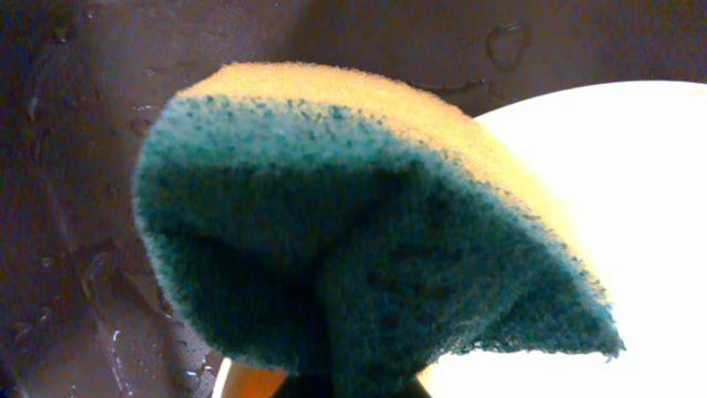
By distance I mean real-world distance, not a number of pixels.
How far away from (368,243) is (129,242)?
0.207ft

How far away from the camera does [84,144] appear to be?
82 mm

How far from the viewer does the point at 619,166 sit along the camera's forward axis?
0.088m

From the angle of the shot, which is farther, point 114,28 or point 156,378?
point 156,378

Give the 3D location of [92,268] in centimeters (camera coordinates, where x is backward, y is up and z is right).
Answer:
(-8.9, -1.7, -6.6)

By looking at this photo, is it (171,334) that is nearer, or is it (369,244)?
(369,244)

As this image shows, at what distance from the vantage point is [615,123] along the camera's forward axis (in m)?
0.083

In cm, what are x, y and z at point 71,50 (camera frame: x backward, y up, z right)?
(-7.7, 3.2, -6.1)

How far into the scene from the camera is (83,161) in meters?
0.083

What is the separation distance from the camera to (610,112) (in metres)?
0.083

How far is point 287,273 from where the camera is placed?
7.6cm

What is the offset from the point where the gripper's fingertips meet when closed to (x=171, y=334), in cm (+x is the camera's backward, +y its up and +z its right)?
(-0.1, -0.3, -4.9)

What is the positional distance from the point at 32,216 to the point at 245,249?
0.056m

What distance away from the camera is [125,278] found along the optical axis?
9.1cm

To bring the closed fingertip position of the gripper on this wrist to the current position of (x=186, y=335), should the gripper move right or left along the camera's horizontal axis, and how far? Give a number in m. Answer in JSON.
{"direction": "left", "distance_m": 0.045}

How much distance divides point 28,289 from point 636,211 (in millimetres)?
158

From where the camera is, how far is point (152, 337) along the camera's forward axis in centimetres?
9.6

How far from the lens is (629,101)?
0.085 meters

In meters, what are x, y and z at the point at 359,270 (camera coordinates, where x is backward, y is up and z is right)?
(-0.066, -0.013, 0.001)

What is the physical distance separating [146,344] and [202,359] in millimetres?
15

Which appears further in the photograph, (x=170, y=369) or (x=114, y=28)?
(x=170, y=369)

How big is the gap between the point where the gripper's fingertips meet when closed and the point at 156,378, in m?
0.057

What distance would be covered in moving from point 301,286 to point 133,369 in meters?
0.060
